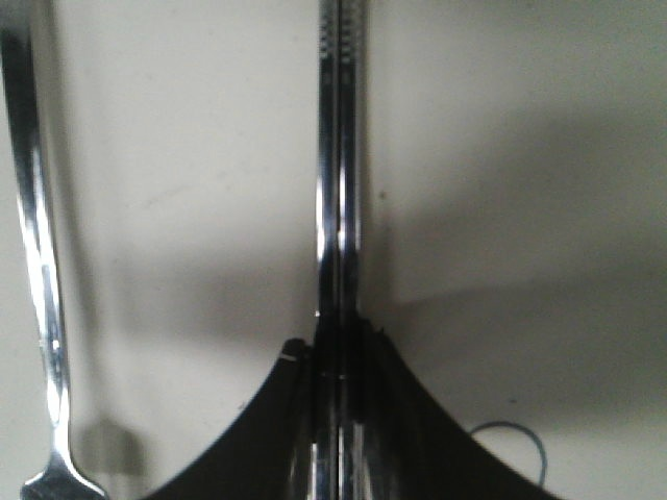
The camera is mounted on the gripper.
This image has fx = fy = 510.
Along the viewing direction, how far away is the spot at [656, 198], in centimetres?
around 11.1 centimetres
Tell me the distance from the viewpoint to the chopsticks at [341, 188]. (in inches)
around 4.5 inches
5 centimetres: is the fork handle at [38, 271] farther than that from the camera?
yes
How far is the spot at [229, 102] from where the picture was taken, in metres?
around 0.113 metres
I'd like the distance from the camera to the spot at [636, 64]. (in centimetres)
around 10.5 centimetres
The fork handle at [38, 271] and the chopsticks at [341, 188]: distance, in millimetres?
around 76 millimetres
